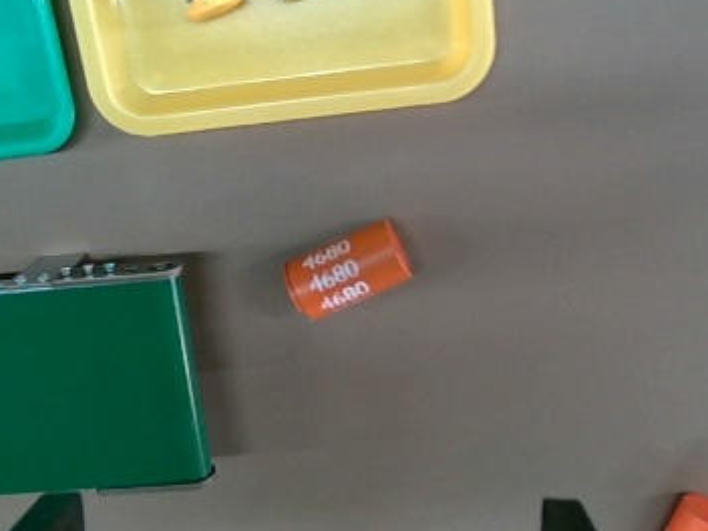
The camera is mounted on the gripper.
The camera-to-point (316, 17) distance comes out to 0.512 m.
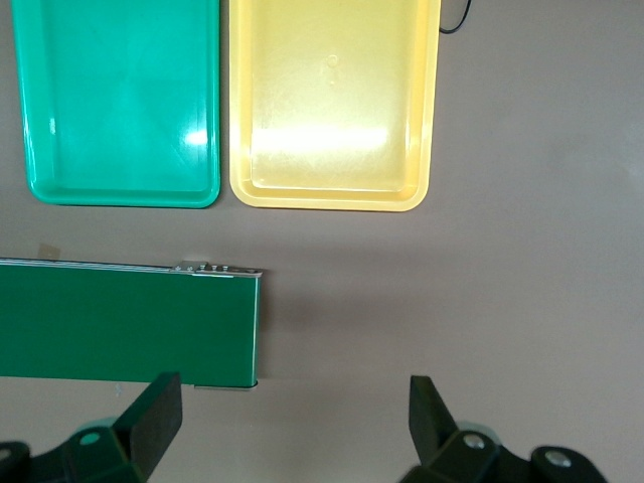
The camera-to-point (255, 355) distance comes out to 0.514 m.
